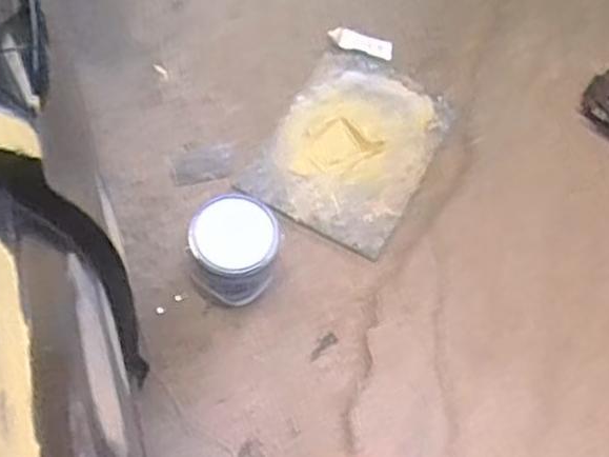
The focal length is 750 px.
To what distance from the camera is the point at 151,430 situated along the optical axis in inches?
51.89

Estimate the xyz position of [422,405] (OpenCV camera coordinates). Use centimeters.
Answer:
(21.4, 32.1, 135.5)

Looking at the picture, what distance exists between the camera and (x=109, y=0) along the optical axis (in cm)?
174.2

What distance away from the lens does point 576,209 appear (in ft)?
5.068

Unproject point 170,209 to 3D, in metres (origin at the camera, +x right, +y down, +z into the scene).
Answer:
(-0.270, -0.039, 1.532)

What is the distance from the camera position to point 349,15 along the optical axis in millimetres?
1770

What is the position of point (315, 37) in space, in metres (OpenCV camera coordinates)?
(0.025, -0.442, 1.739)

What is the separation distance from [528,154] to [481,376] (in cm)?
51.5

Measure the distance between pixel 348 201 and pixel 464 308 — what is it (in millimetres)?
323

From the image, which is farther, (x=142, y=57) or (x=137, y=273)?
(x=142, y=57)

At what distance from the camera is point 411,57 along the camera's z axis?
1727mm

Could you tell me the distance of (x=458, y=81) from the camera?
1.704 m

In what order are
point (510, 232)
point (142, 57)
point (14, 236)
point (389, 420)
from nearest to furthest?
point (14, 236) → point (389, 420) → point (510, 232) → point (142, 57)

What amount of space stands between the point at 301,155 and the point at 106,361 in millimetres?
972

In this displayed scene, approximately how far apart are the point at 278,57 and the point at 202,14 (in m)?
0.216

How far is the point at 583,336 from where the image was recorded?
141.5 centimetres

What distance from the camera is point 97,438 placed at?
57.3cm

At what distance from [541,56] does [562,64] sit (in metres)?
0.051

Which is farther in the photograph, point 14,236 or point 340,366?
point 340,366

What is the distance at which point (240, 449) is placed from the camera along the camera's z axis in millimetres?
1318

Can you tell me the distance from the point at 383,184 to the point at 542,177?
13.42 inches

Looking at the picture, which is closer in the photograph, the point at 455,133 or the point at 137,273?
the point at 137,273

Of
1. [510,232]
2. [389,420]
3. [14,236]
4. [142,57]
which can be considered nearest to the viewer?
[14,236]
